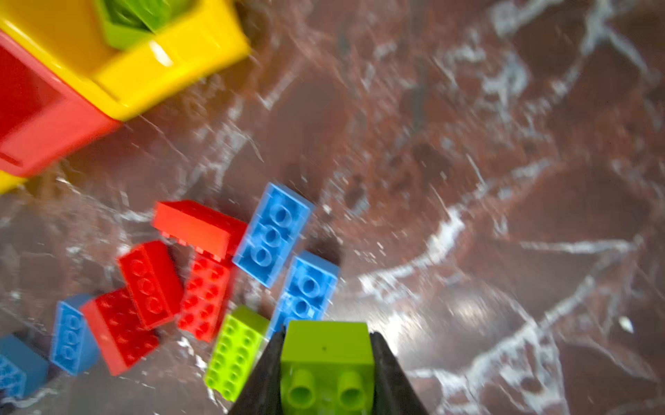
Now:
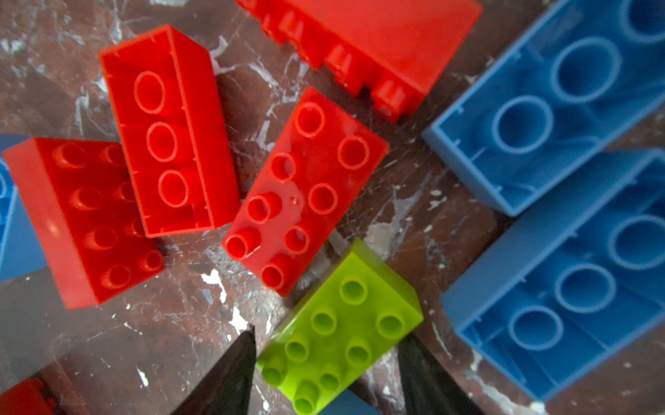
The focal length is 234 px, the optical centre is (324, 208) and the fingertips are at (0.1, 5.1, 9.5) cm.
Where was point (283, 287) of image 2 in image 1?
[204, 336]
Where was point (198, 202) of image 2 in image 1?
[165, 309]
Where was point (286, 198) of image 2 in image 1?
[197, 296]
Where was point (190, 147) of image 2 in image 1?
[157, 287]
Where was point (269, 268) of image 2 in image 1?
[198, 329]
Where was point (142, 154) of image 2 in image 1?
[138, 293]
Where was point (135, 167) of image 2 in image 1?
[136, 299]
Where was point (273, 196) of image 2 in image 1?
[191, 297]
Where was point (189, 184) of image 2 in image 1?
[160, 302]
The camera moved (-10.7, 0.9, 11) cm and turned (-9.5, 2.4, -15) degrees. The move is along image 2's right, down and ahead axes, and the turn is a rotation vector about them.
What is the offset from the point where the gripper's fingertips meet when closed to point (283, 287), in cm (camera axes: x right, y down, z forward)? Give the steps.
Match in image 1: (204, 336)
Lens distortion: small
Corrected for the turn = (204, 336) rotated by (9.5, -2.4, 15) degrees = (176, 258)
Shift in x = 176 - 283 = -107 px
Pixels from centre = 176 - 324 = -148 px
Depth = (focal length * move right - pixels from centre * move ahead) / shift = (234 * (-10.7) - (-148) * 11) / (-107) = (-2503.8 - (-1628)) / (-107) = -875.8 / (-107) = 8.2 cm
Right of the camera = (x - centre x) * depth / focal length = (283 - 324) * 8.2 / 234 = -1.4 cm
Down from the camera = (y - centre y) * depth / focal length = (287 - 208) * 8.2 / 234 = 2.8 cm
Offset = (right, down, depth) - fingertips = (-1.4, 2.8, 8.2) - (0.1, 5.1, 9.5) = (-1.5, -2.3, -1.3) cm
Between the fingers? no
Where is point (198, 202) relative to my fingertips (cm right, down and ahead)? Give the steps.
Match in image 1: (165, 309)
Lens distortion: small
Corrected for the turn = (165, 309) rotated by (9.5, -2.4, 15) degrees = (142, 224)
Shift in x = 142 - 198 = -56 px
Pixels from centre = 142 - 324 = -182 px
Depth = (focal length * move right - pixels from centre * move ahead) / shift = (234 * (-10.7) - (-182) * 11) / (-56) = (-2503.8 - (-2002)) / (-56) = -501.8 / (-56) = 9.0 cm
Right of the camera = (x - centre x) * depth / focal length = (198 - 324) * 9.0 / 234 = -4.8 cm
Down from the camera = (y - centre y) * depth / focal length = (202 - 208) * 9.0 / 234 = -0.2 cm
Offset = (right, down, depth) - fingertips = (-4.8, -0.2, 9.0) - (0.1, 5.1, 9.5) = (-4.9, -5.3, -0.5) cm
Between the fingers? no
